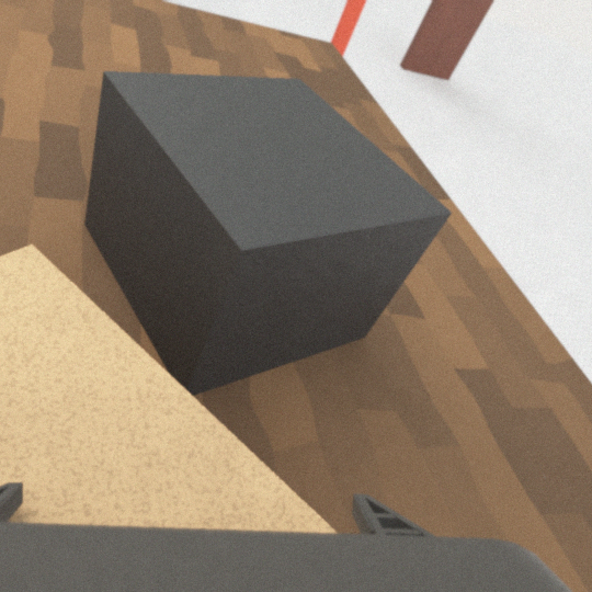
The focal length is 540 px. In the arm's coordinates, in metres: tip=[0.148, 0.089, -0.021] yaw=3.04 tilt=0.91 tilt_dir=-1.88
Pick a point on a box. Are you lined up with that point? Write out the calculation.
Box: pixel (248, 220)
Going straight down, the gripper lands at: (176, 521)
Gap right in the image ≈ 0.010 m
Gap up in the image ≈ 0.103 m
Image right, in the arm's axes = (cos(yaw), sin(yaw)) = (cos(3.04), sin(3.04)) = (-0.995, 0.101)
Image up, in the arm's axes = (-sin(yaw), cos(yaw)) = (-0.101, -0.995)
Move = gap right · image right + gap up · image up = 0.010 · (-0.995, 0.101) + 0.103 · (-0.101, -0.995) = (-0.020, -0.101) m
Target = tip + move = (0.148, 0.089) + (-0.020, -0.101) = (0.128, -0.012) m
Distance to move = √((-0.020)² + (-0.101)²) = 0.103 m
Lined up (within 0.02 m)? 0.103 ≥ 0.02, so no
